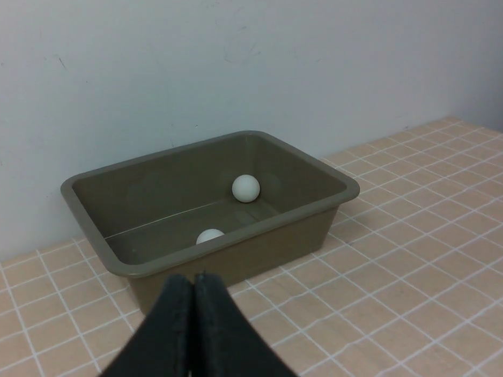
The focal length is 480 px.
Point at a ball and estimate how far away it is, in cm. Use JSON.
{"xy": [246, 184], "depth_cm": 68.1}
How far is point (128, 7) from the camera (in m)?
0.56
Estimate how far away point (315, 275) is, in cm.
55.5
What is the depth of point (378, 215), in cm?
65.3
